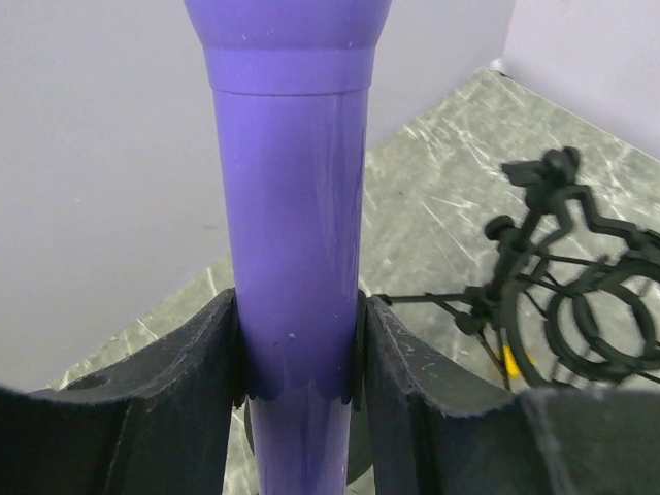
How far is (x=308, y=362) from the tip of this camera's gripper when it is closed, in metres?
0.034

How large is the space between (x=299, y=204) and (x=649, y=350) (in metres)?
0.196

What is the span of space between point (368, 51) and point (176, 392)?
2.94 inches

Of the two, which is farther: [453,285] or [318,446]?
[453,285]

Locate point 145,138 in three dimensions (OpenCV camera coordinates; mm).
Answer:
(-150, -88, 359)

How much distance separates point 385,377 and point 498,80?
2.031 feet

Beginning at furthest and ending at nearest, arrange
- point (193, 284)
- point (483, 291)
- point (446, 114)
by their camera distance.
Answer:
point (446, 114) > point (193, 284) > point (483, 291)

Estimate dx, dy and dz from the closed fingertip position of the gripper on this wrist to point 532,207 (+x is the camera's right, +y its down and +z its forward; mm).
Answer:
(124, -41, 106)

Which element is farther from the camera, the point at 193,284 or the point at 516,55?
the point at 516,55

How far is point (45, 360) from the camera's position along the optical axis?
17.03 inches

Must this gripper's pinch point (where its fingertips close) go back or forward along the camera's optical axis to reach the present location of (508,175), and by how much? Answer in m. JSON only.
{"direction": "forward", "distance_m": 0.085}

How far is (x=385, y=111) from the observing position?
1.799ft

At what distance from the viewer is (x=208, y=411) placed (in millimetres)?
101

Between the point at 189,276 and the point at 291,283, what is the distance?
41.6cm

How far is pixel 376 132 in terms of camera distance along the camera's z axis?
564 millimetres

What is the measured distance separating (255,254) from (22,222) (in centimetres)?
31.6

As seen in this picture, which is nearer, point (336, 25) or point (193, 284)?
point (336, 25)

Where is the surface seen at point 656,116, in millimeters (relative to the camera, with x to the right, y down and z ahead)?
(393, -158, 537)

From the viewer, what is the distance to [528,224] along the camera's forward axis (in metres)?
0.273

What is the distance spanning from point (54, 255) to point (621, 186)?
59.0 centimetres

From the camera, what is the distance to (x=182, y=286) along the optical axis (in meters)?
0.495

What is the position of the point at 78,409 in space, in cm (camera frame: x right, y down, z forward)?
(-2.7, 1.7, 4.7)

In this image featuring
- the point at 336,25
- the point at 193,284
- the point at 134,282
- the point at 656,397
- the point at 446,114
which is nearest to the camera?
the point at 656,397

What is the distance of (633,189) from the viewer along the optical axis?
0.509 m

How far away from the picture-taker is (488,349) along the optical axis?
423 mm

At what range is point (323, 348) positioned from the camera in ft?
0.383

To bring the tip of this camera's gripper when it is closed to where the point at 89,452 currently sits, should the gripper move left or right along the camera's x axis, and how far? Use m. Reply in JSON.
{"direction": "left", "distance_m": 0.020}
